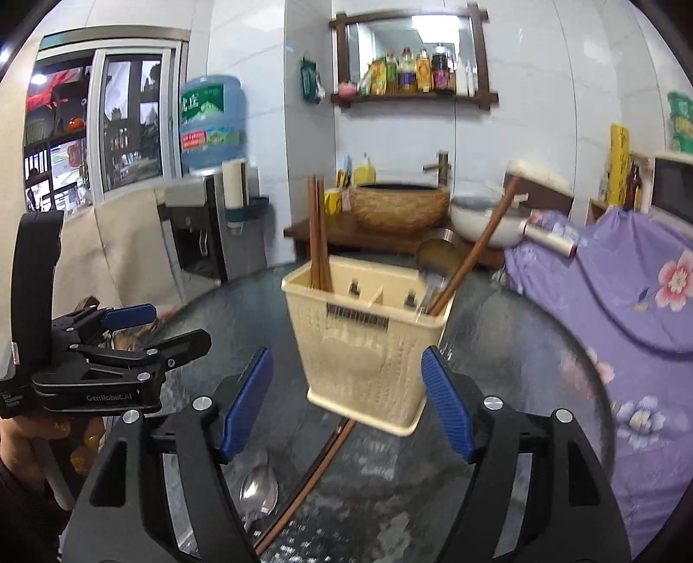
Estimate depth: the spot at pixel column 202, row 281.

101.8 cm.

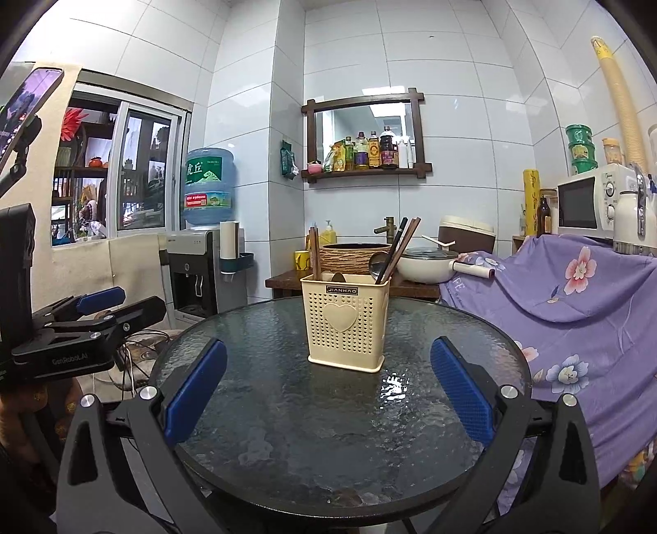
Estimate depth: the spot at pixel column 370, row 235.

147.2 cm.

